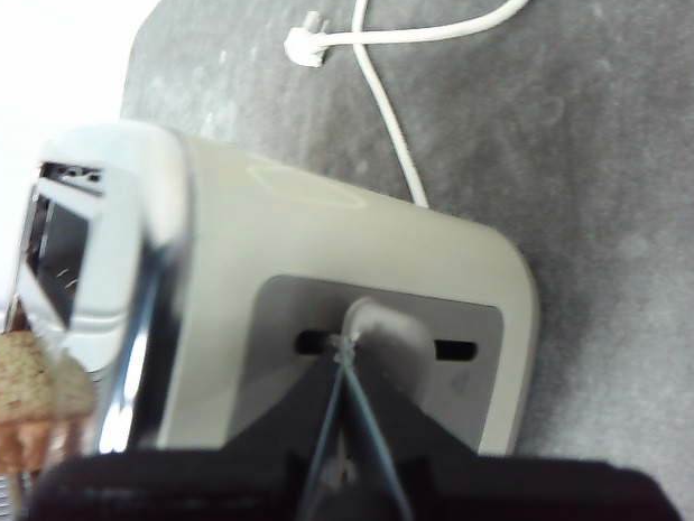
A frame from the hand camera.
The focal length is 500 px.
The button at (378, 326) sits 5.4 inches from the camera.
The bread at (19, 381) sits 7.9 inches from the camera.
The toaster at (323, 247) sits 5.6 inches from the camera.
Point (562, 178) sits 9.0 inches from the camera.
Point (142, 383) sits 4.6 inches from the camera.
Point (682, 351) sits 7.2 inches from the camera.
